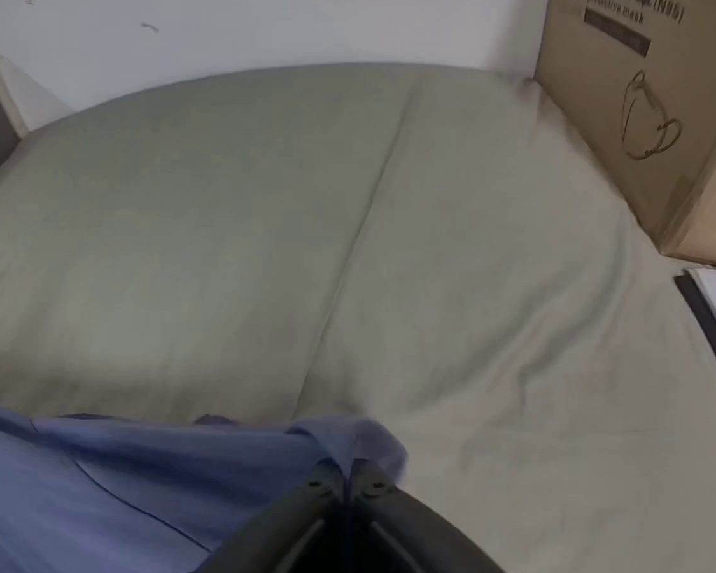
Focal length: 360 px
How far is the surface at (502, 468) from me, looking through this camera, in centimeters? 22.8 cm.
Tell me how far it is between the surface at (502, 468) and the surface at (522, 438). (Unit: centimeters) 2.9 cm.
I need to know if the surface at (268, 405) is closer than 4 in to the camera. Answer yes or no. No.
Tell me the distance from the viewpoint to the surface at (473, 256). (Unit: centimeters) 35.2 cm.
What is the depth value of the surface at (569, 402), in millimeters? 257 mm.
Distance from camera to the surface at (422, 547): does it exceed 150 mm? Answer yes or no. No.
